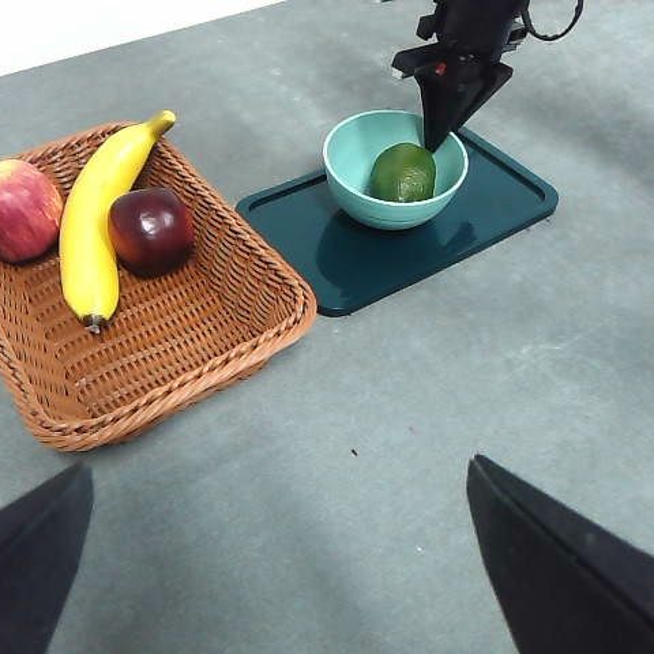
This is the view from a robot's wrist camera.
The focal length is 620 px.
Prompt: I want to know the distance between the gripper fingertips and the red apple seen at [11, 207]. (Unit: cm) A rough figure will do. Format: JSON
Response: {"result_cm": 41}

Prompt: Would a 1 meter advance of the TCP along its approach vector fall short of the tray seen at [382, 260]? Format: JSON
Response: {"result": false}

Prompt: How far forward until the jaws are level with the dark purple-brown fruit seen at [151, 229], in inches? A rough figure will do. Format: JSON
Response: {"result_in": 14}

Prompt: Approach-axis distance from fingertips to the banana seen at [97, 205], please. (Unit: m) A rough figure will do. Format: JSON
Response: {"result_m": 0.39}

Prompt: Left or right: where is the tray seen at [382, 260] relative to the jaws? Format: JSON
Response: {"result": "right"}

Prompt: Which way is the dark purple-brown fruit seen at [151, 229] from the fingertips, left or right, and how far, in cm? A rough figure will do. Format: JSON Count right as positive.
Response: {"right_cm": -10}

